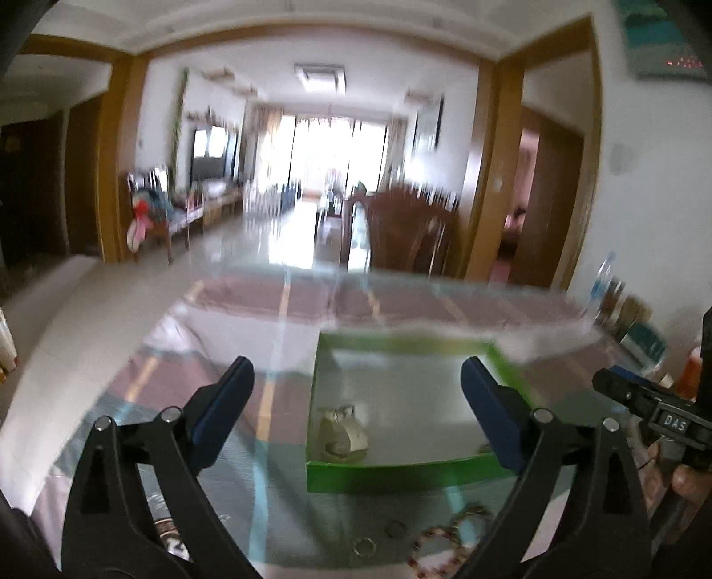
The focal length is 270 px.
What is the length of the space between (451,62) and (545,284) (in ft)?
9.228

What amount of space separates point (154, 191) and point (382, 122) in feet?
14.977

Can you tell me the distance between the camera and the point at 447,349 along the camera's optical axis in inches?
15.34

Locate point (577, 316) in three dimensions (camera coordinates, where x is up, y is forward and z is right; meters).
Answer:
(-0.109, 0.671, 0.722)

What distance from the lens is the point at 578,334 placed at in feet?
1.890

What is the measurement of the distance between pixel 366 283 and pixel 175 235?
3.396 m

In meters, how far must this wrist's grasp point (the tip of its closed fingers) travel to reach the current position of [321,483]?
0.169

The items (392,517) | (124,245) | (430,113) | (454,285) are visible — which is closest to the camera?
(392,517)

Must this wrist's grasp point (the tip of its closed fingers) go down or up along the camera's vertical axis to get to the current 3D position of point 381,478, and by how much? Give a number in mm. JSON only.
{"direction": "down", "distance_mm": 142}

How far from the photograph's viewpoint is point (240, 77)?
3224 millimetres

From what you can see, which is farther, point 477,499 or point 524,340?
point 524,340

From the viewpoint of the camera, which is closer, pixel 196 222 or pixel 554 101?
pixel 554 101

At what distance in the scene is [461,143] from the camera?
2.641 meters

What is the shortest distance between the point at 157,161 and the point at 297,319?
11.612ft

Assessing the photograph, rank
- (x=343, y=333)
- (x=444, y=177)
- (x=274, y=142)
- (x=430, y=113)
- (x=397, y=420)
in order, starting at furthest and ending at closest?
1. (x=274, y=142)
2. (x=430, y=113)
3. (x=444, y=177)
4. (x=343, y=333)
5. (x=397, y=420)

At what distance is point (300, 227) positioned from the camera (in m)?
4.273

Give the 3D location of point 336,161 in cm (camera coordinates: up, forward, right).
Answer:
(254.2, 533.3, -41.8)

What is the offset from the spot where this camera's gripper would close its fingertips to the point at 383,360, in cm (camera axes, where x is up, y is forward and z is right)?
(-7.7, 25.6, 3.9)

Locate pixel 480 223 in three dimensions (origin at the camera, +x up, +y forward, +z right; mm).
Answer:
(506, 2138, 1064)

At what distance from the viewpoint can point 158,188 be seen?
243.3cm

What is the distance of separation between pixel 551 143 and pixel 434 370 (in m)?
3.501

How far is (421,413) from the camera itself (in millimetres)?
335

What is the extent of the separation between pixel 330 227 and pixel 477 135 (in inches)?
87.21

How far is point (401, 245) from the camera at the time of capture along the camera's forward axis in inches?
41.78

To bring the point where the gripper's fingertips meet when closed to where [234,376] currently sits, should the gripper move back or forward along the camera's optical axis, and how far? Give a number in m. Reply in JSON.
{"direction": "back", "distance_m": 0.039}

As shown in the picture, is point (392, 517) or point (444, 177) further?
point (444, 177)

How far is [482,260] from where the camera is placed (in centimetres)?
225.4
